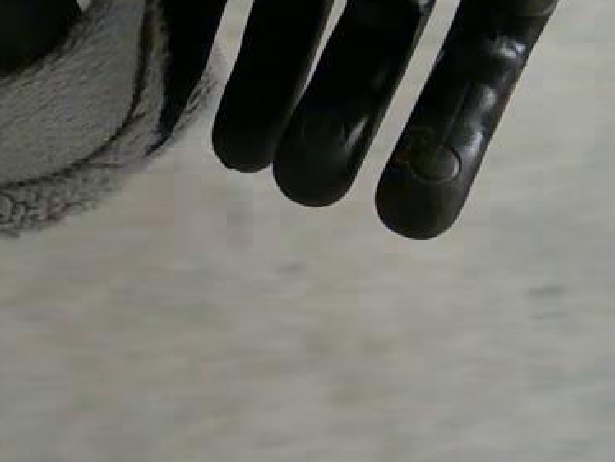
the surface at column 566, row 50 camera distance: 72.9cm
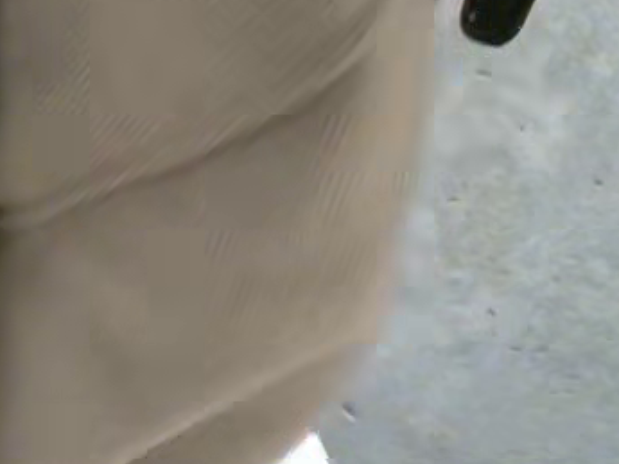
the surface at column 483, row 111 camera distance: 51.7cm
